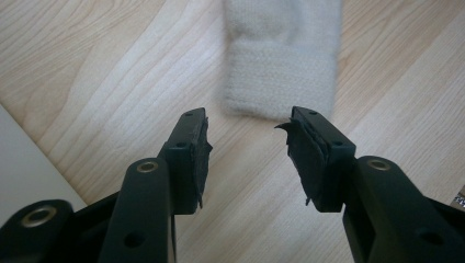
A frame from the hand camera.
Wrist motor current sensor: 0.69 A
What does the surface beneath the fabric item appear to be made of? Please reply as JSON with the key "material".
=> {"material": "wood or wood-effect laminate"}
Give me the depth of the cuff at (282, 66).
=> ~176 mm.
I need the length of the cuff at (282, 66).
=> ~79 mm.
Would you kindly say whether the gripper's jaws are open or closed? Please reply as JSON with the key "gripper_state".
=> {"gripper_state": "open"}
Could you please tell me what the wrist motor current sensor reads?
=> It reads 0.69 A.
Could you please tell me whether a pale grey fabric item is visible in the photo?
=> Yes, a pale grey fabric item is visible.
